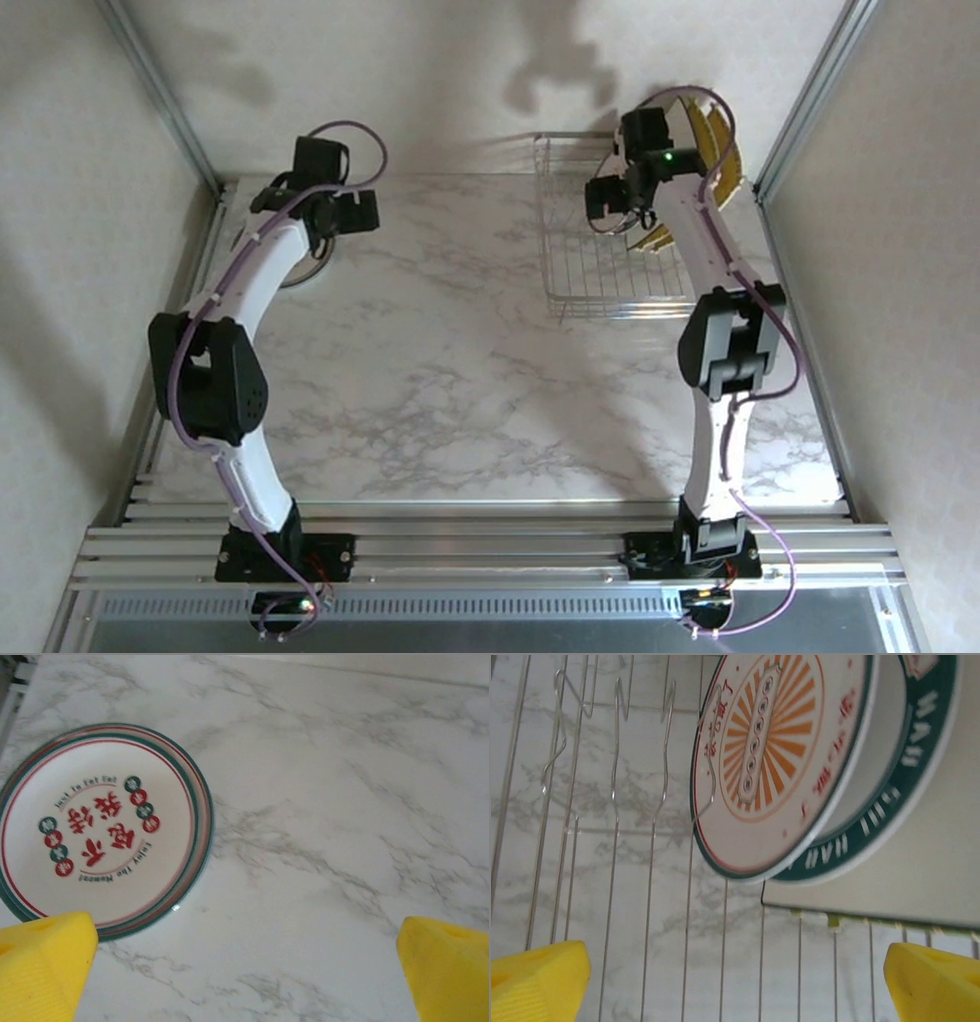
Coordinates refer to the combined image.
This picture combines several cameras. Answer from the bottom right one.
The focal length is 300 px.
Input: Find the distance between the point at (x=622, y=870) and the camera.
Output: 10.3 inches
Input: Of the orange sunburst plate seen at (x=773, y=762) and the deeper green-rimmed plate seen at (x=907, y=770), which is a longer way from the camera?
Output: the orange sunburst plate
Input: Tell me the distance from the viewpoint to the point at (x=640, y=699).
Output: 11.1 inches
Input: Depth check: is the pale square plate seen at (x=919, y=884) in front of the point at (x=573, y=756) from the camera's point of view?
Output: yes
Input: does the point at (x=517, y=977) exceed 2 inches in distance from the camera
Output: yes
